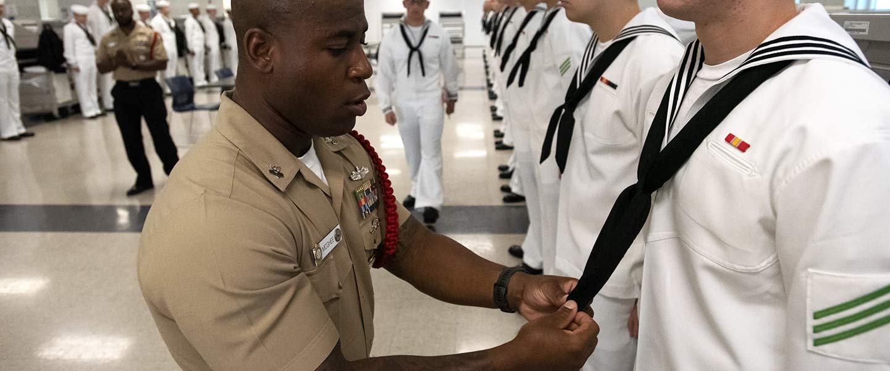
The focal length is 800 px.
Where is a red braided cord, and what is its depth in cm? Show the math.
Location: (387, 204)
Endpoints: (362, 135), (390, 260)
Apparent size = √((390 − 362)² + (260 − 135)²) = 128 px
Real size ≈ 32.4 cm
Depth = focal length × real size / apparent size = 800 × 32.4 / 128 = 202.5 cm
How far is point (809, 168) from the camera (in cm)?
152.7
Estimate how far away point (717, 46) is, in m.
1.76
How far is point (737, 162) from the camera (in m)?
1.64
